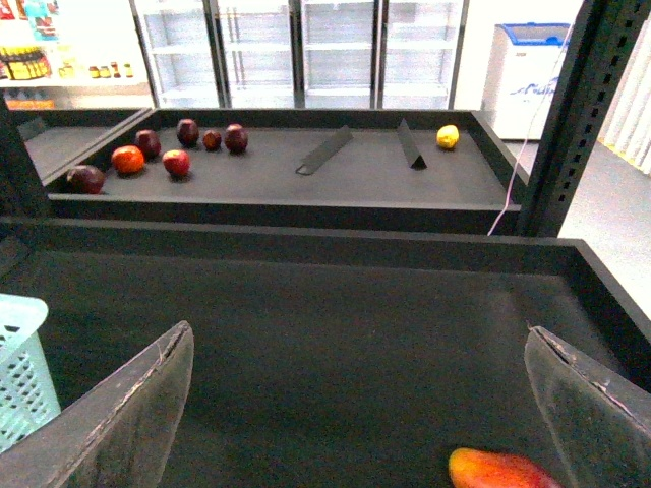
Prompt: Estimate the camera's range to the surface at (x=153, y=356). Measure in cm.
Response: It's 8.6 cm away.

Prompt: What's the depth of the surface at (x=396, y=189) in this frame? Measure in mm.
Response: 1098 mm from the camera.

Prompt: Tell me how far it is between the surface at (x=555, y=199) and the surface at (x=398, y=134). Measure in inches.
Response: Somewhere around 32.5 in.

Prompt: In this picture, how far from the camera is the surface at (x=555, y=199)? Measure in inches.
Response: Approximately 29.4 in.

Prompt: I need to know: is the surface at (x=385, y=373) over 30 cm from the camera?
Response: yes

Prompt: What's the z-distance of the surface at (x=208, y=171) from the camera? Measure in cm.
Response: 120.9 cm, roughly.

